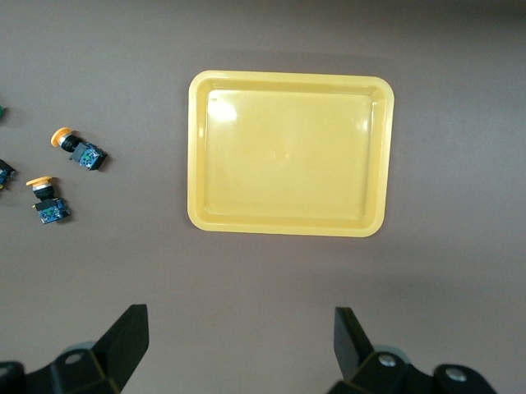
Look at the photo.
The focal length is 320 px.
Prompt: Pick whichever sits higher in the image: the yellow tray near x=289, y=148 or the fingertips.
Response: The yellow tray near x=289, y=148.

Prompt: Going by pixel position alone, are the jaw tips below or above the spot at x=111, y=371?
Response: Above.

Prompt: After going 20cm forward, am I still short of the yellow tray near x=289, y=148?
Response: Yes.

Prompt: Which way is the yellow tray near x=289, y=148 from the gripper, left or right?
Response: Right.

